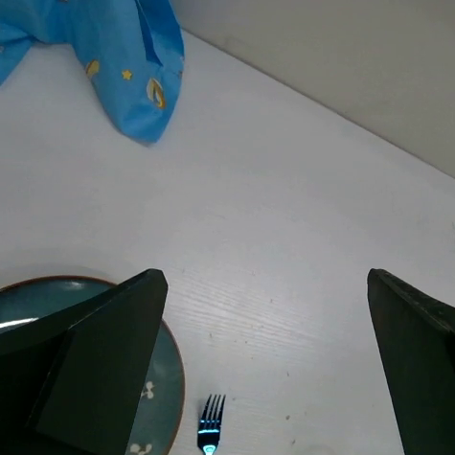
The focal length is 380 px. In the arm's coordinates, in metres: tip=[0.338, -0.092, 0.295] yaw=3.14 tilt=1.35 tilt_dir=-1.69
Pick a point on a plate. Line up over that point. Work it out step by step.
Plate: pixel (23, 302)
Spot straight below the gripper: (142, 354)
Error right in the image ~ -0.110 m
Error up in the image ~ 0.035 m
Image right, in the arm's axes = (cos(yaw), sin(yaw)) = (cos(3.14), sin(3.14)) = (-1.000, 0.002)
Image up, in the arm's axes = (-sin(yaw), cos(yaw)) = (-0.002, -1.000)
Move = error right * image right + error up * image up = -0.110 * (-1.000, 0.002) + 0.035 * (-0.002, -1.000) = (0.110, -0.035) m
New position = tip + move = (0.338, -0.092) + (0.110, -0.035) = (0.448, -0.127) m
Length of the move = sqrt(0.110**2 + (-0.035)**2) = 0.115 m
Lined up to begin with (within 0.02 m)? 0.115 >= 0.02, so no
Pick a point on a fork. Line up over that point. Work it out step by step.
Fork: pixel (209, 433)
Spot straight below the gripper: (142, 354)
Error right in the image ~ 0.076 m
Error up in the image ~ -0.075 m
Image right, in the arm's axes = (cos(yaw), sin(yaw)) = (cos(3.14), sin(3.14)) = (-1.000, 0.002)
Image up, in the arm's axes = (-sin(yaw), cos(yaw)) = (-0.002, -1.000)
Move = error right * image right + error up * image up = 0.076 * (-1.000, 0.002) + (-0.075) * (-0.002, -1.000) = (-0.076, 0.075) m
New position = tip + move = (0.338, -0.092) + (-0.076, 0.075) = (0.262, -0.017) m
Length of the move = sqrt((-0.076)**2 + 0.075**2) = 0.107 m
Lined up to begin with (within 0.02 m)? 0.107 >= 0.02, so no
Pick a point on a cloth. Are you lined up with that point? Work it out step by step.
Cloth: pixel (127, 45)
Spot straight below the gripper: (142, 354)
Error right in the image ~ -0.075 m
Error up in the image ~ 0.329 m
Image right, in the arm's axes = (cos(yaw), sin(yaw)) = (cos(3.14), sin(3.14)) = (-1.000, 0.002)
Image up, in the arm's axes = (-sin(yaw), cos(yaw)) = (-0.002, -1.000)
Move = error right * image right + error up * image up = -0.075 * (-1.000, 0.002) + 0.329 * (-0.002, -1.000) = (0.074, -0.329) m
New position = tip + move = (0.338, -0.092) + (0.074, -0.329) = (0.412, -0.421) m
Length of the move = sqrt(0.074**2 + (-0.329)**2) = 0.337 m
Lined up (within 0.02 m)? 0.337 >= 0.02, so no
